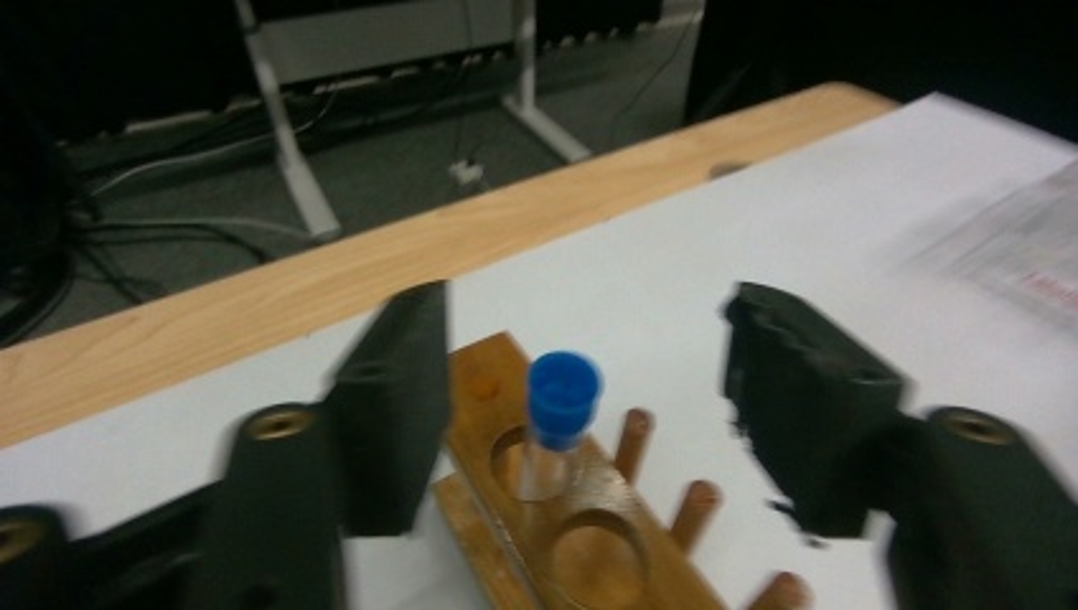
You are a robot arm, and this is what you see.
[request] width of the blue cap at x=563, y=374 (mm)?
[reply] Probably around 14 millimetres.
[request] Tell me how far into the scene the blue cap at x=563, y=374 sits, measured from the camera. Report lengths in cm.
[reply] It's 12.0 centimetres away.
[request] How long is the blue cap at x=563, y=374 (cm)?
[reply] My estimate is 2.1 centimetres.
